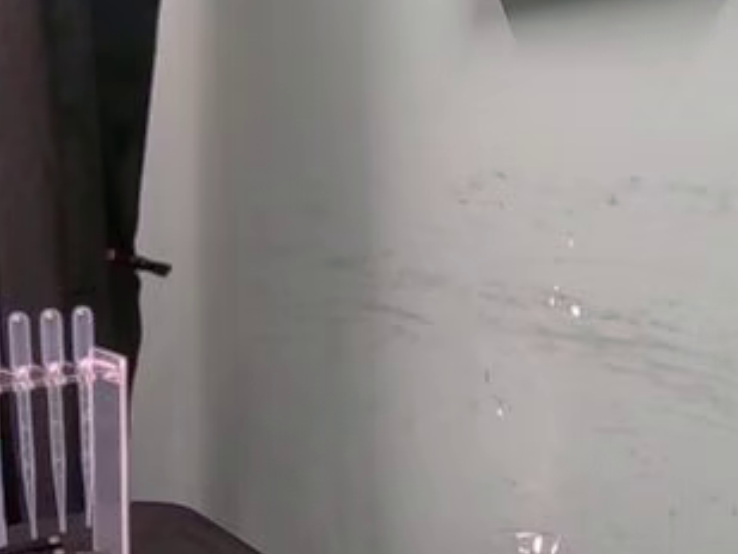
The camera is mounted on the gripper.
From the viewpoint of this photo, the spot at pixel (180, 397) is 148.0 cm away.
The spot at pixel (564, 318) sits 86.9 cm from the camera.
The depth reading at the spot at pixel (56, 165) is 95.0 cm.
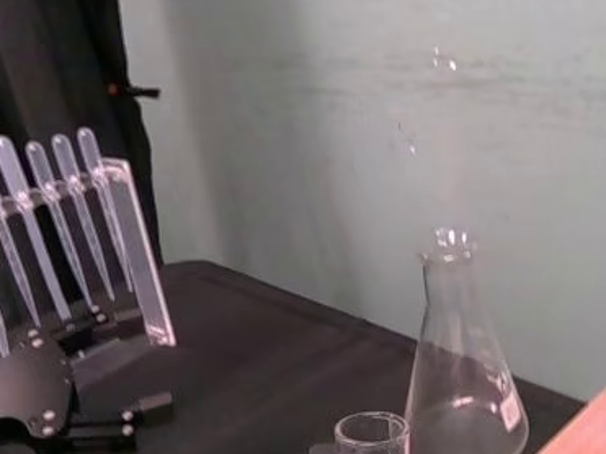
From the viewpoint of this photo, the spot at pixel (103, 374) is 62.3 cm away.
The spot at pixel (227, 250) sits 142.9 cm from the camera.
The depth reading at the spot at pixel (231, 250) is 141.5 cm.
